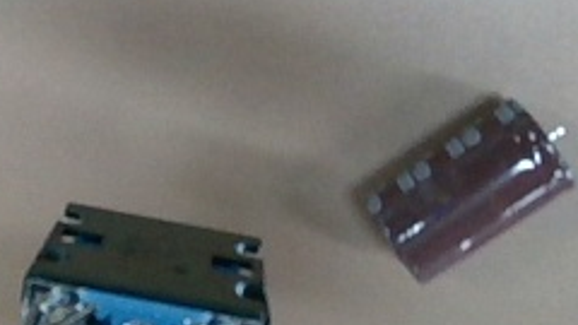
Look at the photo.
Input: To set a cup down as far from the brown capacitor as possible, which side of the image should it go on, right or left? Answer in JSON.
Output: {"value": "left"}
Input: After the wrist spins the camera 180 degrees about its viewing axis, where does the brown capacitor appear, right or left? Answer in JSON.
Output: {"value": "left"}
